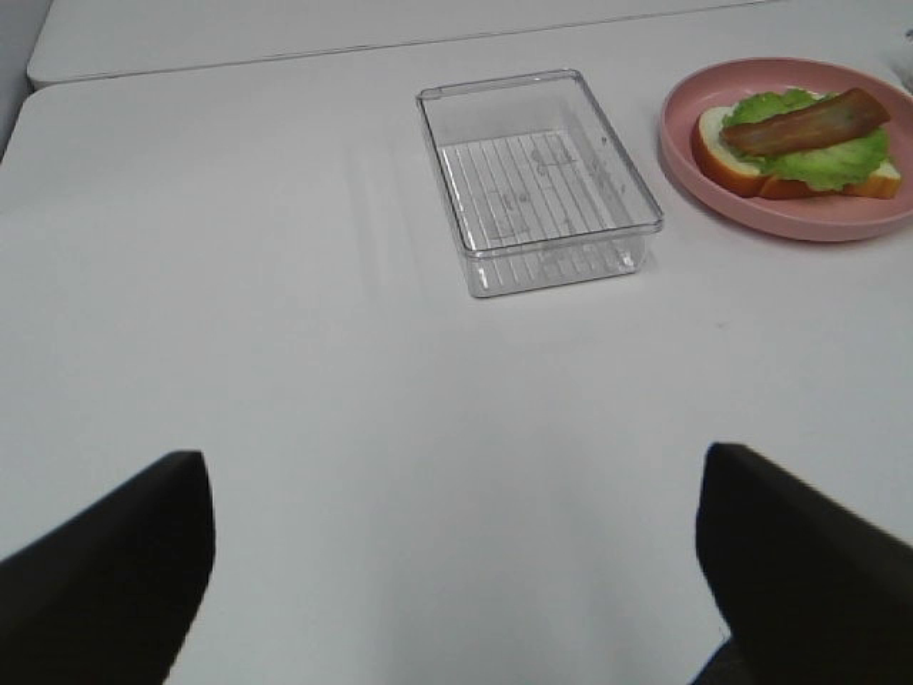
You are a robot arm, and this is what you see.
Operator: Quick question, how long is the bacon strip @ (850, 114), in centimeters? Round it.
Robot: I make the bacon strip @ (850, 114) about 12 cm.
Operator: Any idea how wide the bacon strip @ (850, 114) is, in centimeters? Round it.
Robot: I'd put it at 3 cm.
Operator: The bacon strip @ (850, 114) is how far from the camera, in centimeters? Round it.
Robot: Depth: 53 cm.
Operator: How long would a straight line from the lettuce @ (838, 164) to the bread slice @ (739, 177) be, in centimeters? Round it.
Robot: ~7 cm
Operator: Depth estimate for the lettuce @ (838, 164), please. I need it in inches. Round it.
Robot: Depth: 20 in.
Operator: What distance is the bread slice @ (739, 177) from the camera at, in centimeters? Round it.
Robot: About 52 cm.
